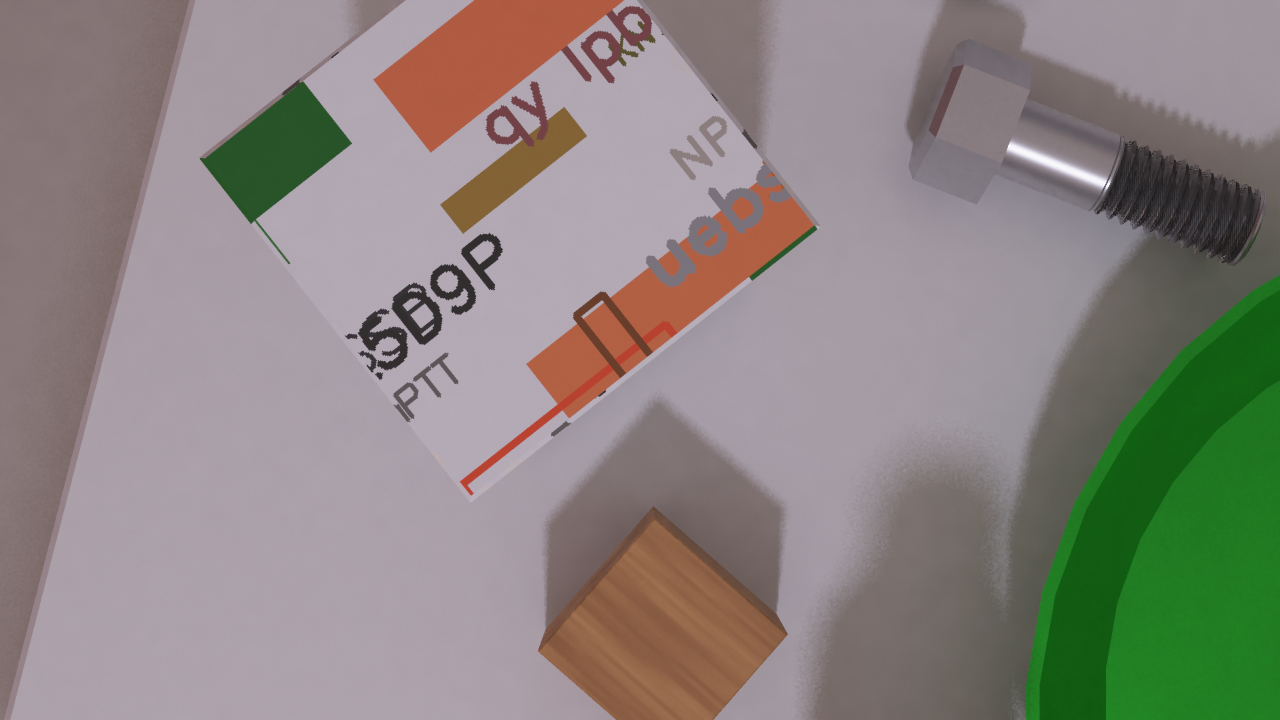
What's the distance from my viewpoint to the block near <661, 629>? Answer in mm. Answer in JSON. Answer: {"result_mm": 476}
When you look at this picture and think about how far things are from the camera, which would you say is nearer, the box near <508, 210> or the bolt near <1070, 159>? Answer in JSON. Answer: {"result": "box"}
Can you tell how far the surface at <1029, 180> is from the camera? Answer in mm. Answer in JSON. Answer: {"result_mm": 497}
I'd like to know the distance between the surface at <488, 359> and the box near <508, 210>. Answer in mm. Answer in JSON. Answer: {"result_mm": 23}
